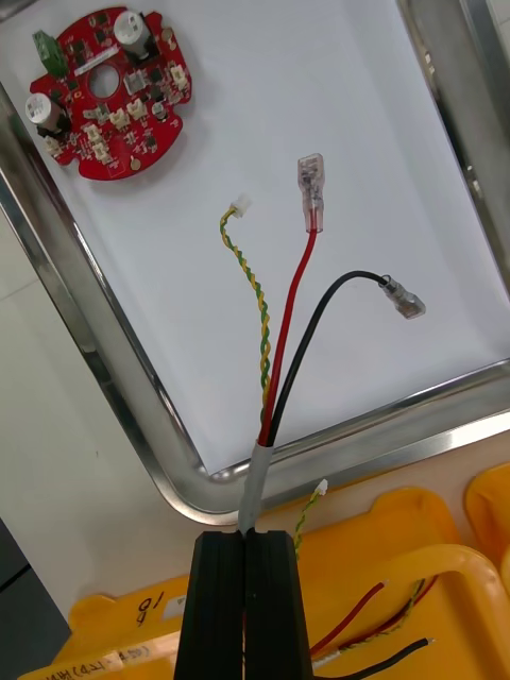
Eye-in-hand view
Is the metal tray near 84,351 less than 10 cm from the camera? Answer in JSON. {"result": false}
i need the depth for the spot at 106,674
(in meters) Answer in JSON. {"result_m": 0.248}
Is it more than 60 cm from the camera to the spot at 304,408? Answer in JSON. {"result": false}
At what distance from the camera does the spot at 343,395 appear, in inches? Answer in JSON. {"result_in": 10.2}
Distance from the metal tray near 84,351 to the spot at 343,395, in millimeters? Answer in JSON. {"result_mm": 157}
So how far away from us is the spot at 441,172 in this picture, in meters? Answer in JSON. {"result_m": 0.226}
